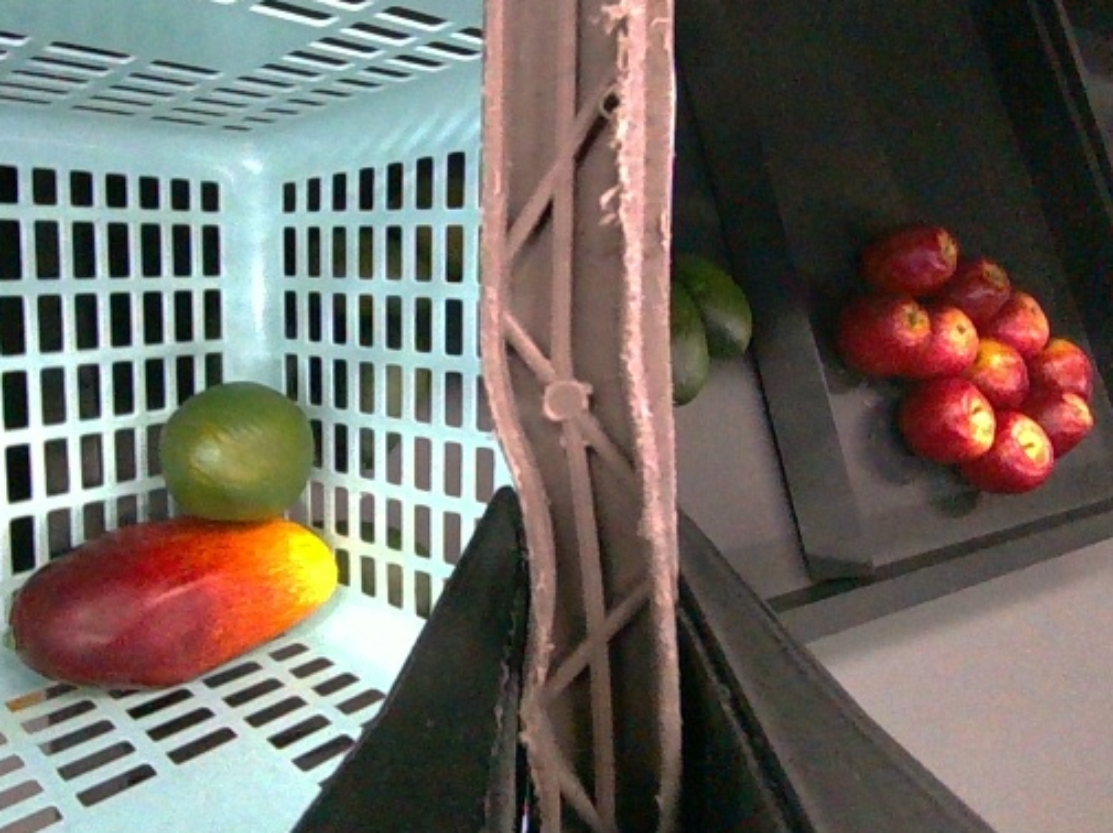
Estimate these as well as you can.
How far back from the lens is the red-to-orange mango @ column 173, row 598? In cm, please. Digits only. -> 30.9
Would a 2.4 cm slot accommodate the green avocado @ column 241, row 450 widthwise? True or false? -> false
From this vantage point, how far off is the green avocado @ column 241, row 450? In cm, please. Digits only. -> 32.9
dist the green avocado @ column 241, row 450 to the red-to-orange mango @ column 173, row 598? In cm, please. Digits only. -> 5.7
